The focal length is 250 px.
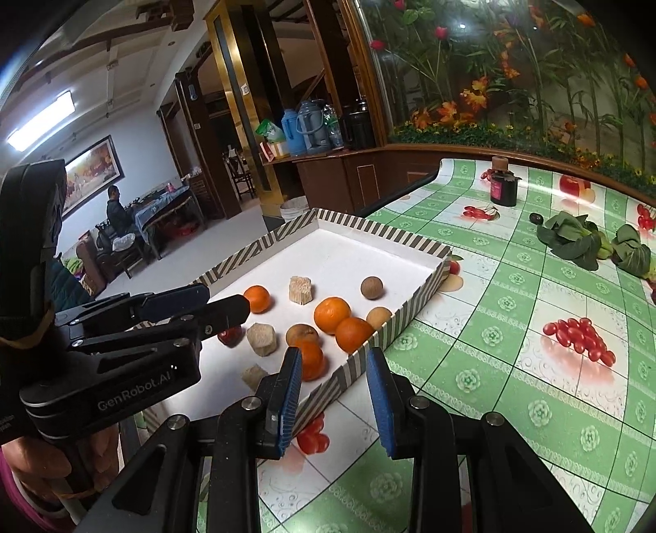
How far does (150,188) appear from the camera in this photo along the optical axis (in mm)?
3428

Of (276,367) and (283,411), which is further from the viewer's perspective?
(276,367)

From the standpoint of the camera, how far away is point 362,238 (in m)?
0.339

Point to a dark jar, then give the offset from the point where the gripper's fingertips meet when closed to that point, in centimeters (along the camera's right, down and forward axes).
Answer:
[503, 187], offset (32.0, -23.1, 22.9)

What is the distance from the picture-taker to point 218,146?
3.008 metres

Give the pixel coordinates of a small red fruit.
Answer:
(230, 336)

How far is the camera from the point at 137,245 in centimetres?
292.1

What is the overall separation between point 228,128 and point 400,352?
4776mm

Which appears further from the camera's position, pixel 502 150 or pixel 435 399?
pixel 502 150

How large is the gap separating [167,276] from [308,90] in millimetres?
2394

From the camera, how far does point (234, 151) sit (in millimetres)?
3646

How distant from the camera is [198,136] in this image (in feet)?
8.831

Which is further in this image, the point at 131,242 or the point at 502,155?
the point at 131,242

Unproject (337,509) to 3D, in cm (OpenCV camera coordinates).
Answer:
(0.4, 13.9, 11.7)

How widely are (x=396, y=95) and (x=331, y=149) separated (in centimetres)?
54.7

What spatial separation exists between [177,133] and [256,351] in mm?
5040

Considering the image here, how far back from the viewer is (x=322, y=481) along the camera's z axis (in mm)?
135

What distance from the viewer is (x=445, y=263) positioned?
9.32 inches

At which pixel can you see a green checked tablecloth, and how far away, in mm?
[533,369], 152 mm

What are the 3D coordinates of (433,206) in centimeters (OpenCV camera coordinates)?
(19.5, -16.1, 42.8)
